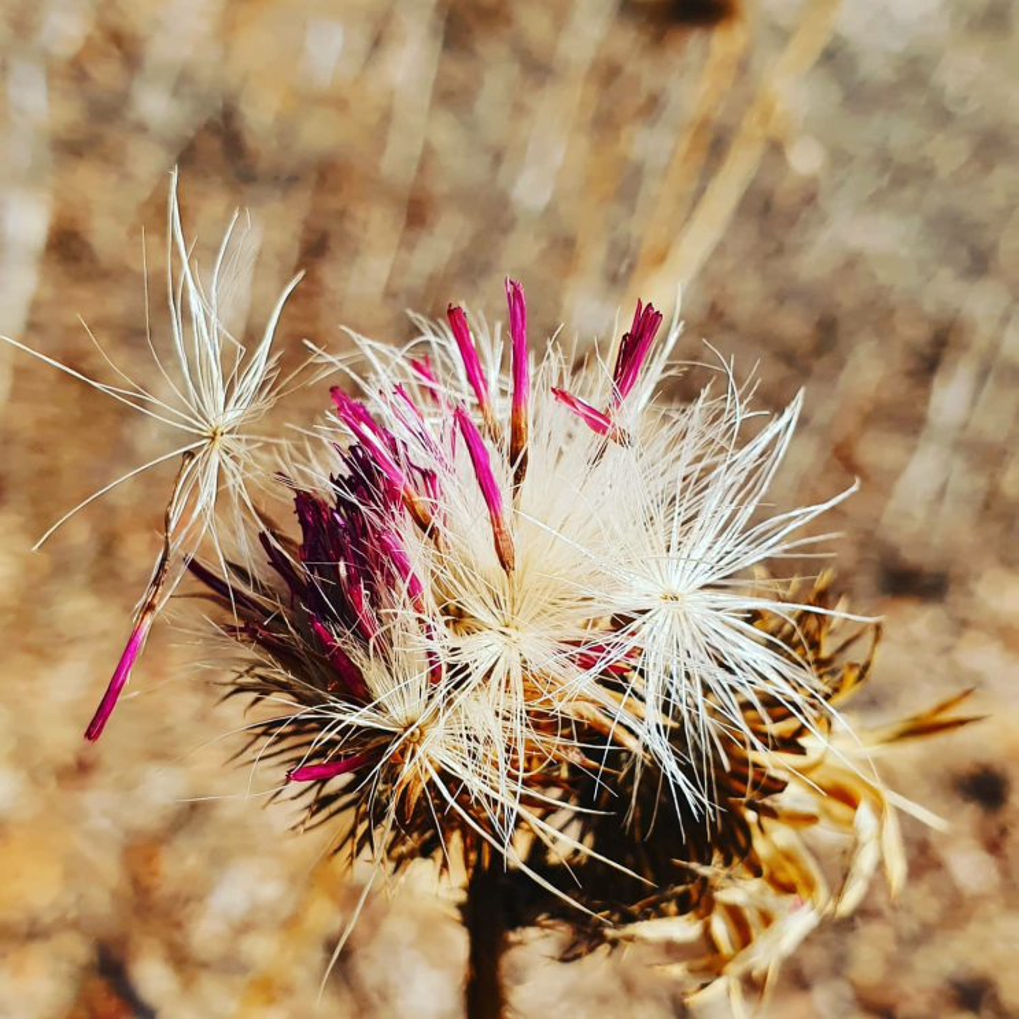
How far back from the lens is the faded pink floret seen at (517, 377), in cm? -> 7.4 cm
Camera-to-thistle flower head seen at (532, 627) range, in cm? -> 7.1 cm
how far is the faded pink floret seen at (517, 377) from the thistle flower head seen at (532, 627) in real life
Give it in cm. -> 1.5 cm
What distance separates pixel (767, 349) from pixel (343, 361), in cm? -> 3.1 cm
At what distance from the camera does pixel (295, 632) appear, in cm? -> 7.3 cm
How far is pixel (343, 361) from me, looking through this camera, in cm? -> 8.7 cm
Has pixel (767, 349) got more than 20 cm of space between it and the camera? (Y/N) -> N
